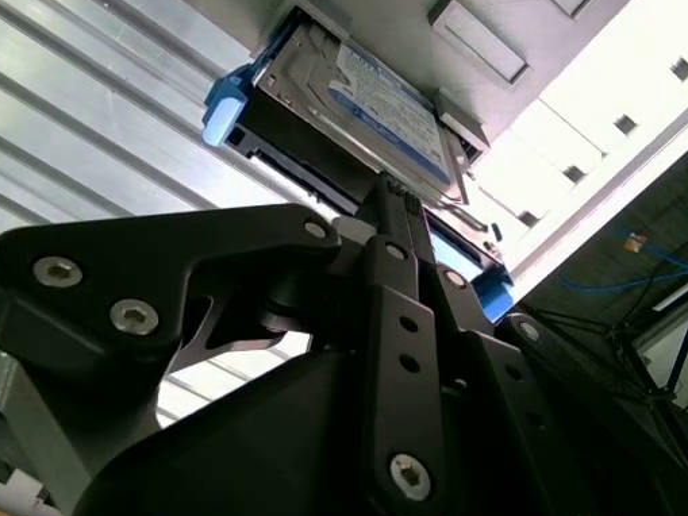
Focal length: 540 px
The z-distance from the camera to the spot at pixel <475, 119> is 30.3 centimetres.
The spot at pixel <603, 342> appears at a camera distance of 137.6 centimetres.
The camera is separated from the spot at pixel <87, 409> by 7.3 centimetres.
